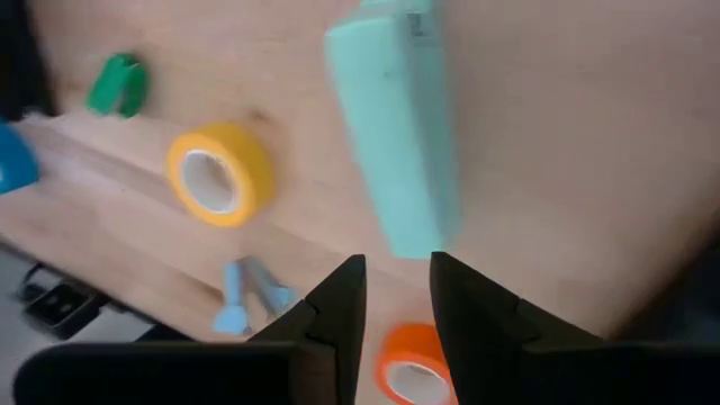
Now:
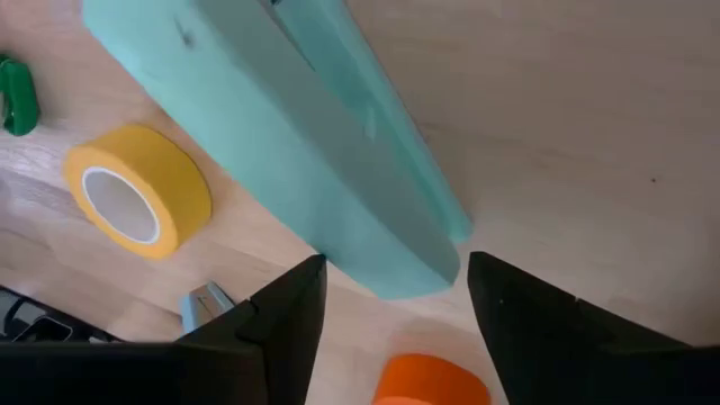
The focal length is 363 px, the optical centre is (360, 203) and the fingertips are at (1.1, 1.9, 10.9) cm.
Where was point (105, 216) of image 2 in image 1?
[190, 188]
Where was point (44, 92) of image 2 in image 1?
[153, 88]
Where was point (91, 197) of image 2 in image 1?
[186, 172]
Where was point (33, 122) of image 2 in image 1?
[136, 110]
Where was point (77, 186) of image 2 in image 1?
[177, 162]
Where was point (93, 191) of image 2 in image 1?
[189, 168]
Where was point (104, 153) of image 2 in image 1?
[212, 140]
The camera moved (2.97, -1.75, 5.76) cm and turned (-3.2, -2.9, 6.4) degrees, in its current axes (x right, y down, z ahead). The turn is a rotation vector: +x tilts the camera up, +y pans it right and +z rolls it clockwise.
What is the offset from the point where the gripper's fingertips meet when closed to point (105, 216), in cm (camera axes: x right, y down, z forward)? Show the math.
In image 1: (190, 188)
Lens distortion: small
Corrected for the turn = (190, 188) rotated by (3.2, 2.9, -6.4) degrees = (210, 186)
Disparity in x = 210 - 105 = 105 px
Pixels from centre = 210 - 360 = -150 px
Depth = (focal length · move right - pixels from centre · move ahead) / disparity = (363 · 2.97 - (-150) · 5.76) / 105 = (1078.11 - (-864)) / 105 = 1942.11 / 105 = 18.5 cm
Right of the camera ≈ -13.2 cm
Down from the camera ≈ 0.7 cm
From the fingertips = (right, down, depth) - fingertips = (-13.2, 0.7, 18.5) - (1.1, 1.9, 10.9) = (-14.3, -1.2, 7.6) cm
Would closing now pinch that exact spot? no
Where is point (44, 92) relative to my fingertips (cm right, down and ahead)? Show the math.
In image 1: (153, 88)
Lens distortion: small
Corrected for the turn = (153, 88) rotated by (3.2, 2.9, -6.4) degrees = (161, 92)
Disparity in x = 161 - 44 = 117 px
Pixels from centre = 161 - 360 = -199 px
Depth = (focal length · move right - pixels from centre · move ahead) / disparity = (363 · 2.97 - (-199) · 5.76) / 117 = (1078.11 - (-1146.24)) / 117 = 2224.35 / 117 = 19.0 cm
Right of the camera ≈ -16.8 cm
Down from the camera ≈ -5.9 cm
From the fingertips = (right, down, depth) - fingertips = (-16.8, -5.9, 19.0) - (1.1, 1.9, 10.9) = (-17.9, -7.8, 8.1) cm
Would closing now pinch that exact spot? no
